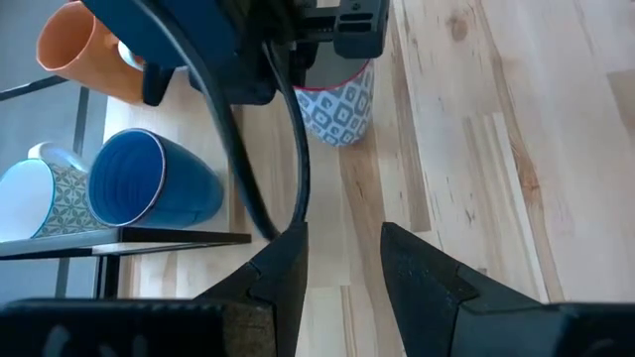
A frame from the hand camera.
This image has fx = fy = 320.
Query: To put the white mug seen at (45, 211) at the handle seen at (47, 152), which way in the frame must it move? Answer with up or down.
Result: up
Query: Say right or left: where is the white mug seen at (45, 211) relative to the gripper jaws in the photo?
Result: left
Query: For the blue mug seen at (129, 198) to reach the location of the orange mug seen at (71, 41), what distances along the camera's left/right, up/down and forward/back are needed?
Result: left 11.4 cm / up 18.4 cm / forward 7.5 cm
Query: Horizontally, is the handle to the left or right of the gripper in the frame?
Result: left
